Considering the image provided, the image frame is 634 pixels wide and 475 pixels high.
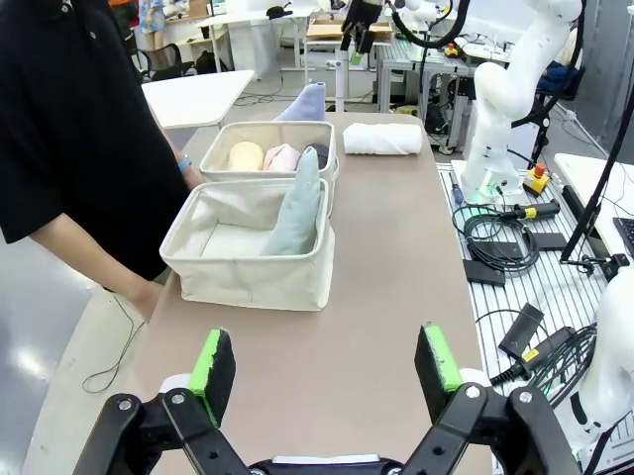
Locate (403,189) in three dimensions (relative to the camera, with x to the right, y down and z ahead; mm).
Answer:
(216, -128, 859)

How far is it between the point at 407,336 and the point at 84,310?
6.145 ft

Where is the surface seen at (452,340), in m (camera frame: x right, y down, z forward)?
(0.232, 0.169, 0.566)

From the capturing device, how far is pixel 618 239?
79.2 cm

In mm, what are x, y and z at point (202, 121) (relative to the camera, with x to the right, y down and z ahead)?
(-414, -441, 1222)

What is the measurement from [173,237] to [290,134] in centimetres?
41.0

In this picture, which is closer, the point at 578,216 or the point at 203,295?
the point at 203,295

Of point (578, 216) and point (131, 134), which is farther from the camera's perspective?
point (578, 216)

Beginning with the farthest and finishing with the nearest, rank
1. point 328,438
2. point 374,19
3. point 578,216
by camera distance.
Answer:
point 578,216 > point 374,19 > point 328,438

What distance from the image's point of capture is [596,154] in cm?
271.0

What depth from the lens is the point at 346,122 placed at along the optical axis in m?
1.130

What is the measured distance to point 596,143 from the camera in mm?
2846

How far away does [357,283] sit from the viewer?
2.184ft

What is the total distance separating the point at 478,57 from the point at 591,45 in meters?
2.070

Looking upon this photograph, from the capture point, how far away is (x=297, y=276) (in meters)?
0.562

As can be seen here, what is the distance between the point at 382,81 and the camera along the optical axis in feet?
7.323

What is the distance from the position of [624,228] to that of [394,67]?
1778 millimetres

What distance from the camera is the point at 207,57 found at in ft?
12.164

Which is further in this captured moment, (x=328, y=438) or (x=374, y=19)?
(x=374, y=19)

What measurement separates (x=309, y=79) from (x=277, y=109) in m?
0.760

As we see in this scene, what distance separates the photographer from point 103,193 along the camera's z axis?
2.034 ft

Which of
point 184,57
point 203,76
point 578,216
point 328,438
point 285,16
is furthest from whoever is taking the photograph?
point 184,57

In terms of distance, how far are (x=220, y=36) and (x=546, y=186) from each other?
380.4 cm
